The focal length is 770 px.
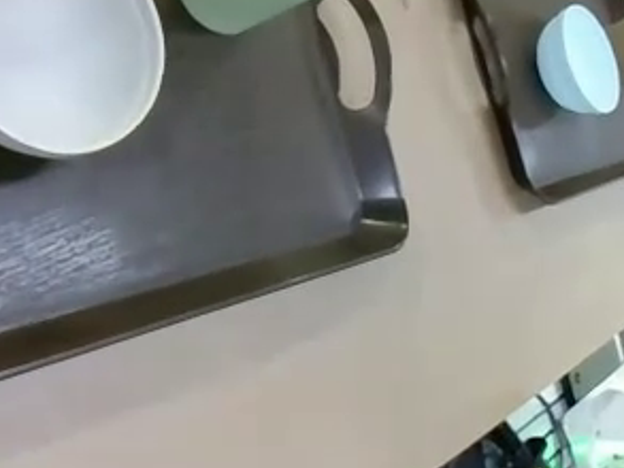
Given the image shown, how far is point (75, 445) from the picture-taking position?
38.0 cm

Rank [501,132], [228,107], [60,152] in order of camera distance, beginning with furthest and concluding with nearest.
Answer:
1. [501,132]
2. [228,107]
3. [60,152]

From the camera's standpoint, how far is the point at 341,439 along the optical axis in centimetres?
54.1

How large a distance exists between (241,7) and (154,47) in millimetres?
88

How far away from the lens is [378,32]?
2.080 ft

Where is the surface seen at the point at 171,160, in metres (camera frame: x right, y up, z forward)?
(-0.085, 0.044, 0.459)

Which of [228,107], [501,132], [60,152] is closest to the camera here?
[60,152]

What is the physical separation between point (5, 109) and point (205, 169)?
151 mm

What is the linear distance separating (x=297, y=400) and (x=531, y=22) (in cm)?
51.9

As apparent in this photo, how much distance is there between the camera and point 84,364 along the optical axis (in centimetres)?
39.5

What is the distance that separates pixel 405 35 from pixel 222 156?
0.873 feet

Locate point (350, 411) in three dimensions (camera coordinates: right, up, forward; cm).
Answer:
(2.6, -13.0, 55.6)

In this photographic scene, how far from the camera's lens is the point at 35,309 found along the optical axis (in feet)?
1.216

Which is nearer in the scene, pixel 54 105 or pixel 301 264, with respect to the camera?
pixel 54 105

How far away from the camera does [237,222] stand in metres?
0.488

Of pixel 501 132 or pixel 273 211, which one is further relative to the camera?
pixel 501 132

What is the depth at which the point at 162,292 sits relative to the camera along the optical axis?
0.434 metres

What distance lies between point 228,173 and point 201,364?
0.122 m

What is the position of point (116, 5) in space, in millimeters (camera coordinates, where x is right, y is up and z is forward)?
(-108, 120, 394)

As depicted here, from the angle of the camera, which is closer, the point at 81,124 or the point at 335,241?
the point at 81,124

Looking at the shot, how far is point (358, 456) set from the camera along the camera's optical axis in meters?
0.549

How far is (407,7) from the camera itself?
68.5 centimetres

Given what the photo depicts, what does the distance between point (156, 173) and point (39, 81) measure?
9.9 cm
